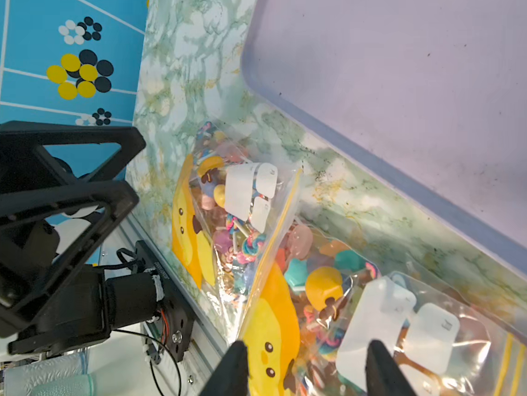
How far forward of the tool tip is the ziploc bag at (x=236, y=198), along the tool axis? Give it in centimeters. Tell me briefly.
The approach depth from the fingertips to the ziploc bag at (x=236, y=198) is about 16.6 centimeters.
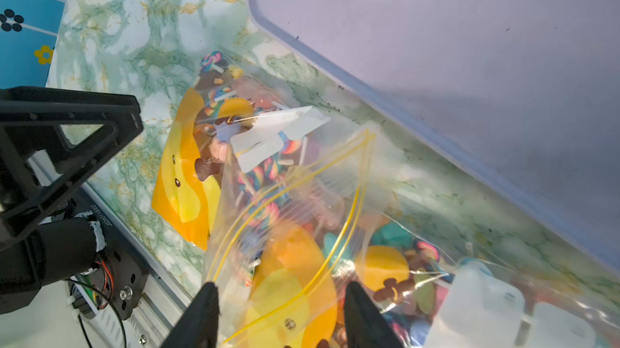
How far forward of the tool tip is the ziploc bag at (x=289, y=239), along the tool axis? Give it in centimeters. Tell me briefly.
The approach depth from the fingertips to the ziploc bag at (x=289, y=239) is about 7.7 centimeters.
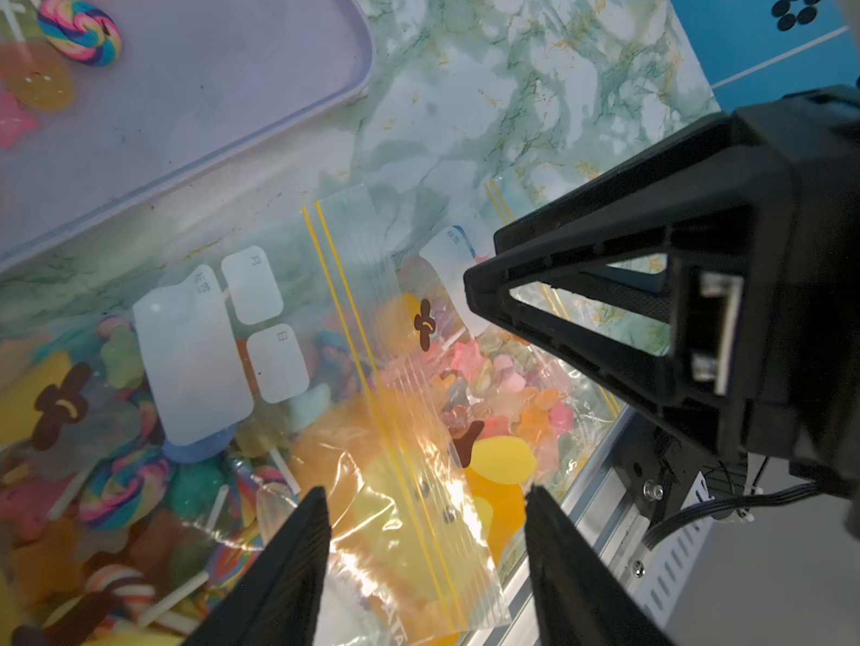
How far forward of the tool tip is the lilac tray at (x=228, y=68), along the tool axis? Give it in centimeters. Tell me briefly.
The approach depth from the fingertips to the lilac tray at (x=228, y=68) is about 15.3 centimeters.
